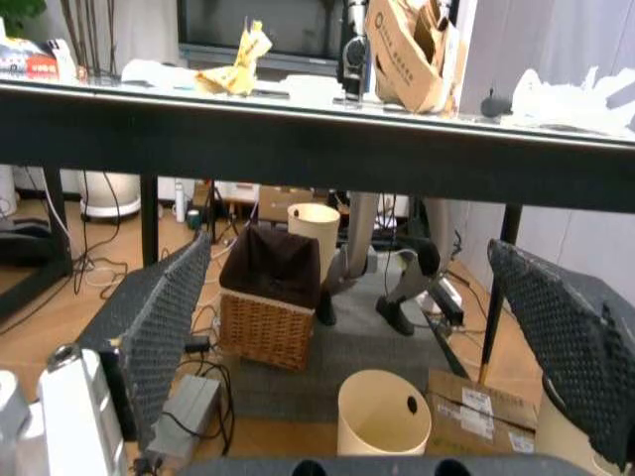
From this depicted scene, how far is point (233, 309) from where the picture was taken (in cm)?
103.7

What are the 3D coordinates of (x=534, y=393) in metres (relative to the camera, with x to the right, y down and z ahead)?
(0.886, 0.469, 1.283)

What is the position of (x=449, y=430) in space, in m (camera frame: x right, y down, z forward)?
(0.348, 0.371, 0.820)

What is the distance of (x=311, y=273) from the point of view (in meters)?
1.266

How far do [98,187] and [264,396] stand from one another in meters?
1.852

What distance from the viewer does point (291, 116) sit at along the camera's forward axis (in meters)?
0.238

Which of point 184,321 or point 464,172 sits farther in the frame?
point 464,172

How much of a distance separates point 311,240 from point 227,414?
0.613 m

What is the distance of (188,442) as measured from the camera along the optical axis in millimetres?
916

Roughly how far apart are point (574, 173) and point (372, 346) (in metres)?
1.040

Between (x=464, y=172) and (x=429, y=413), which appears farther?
(x=429, y=413)

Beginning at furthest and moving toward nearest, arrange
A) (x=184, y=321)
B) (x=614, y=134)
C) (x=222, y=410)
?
(x=222, y=410) → (x=614, y=134) → (x=184, y=321)

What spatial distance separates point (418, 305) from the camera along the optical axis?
60.08 inches

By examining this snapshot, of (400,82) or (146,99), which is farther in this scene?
(400,82)

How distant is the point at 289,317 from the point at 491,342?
75.6cm

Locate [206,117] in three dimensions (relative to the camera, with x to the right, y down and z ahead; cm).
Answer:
(-7.9, -6.7, 23.5)

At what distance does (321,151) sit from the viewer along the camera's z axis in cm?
24.8

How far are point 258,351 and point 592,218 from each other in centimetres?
140.3

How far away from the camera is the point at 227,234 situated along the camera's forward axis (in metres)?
2.303

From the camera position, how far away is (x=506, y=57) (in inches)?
73.40

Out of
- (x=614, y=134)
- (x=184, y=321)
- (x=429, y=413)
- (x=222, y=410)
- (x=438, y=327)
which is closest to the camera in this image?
(x=184, y=321)

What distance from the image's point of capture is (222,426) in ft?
3.368

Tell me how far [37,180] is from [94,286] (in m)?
1.472
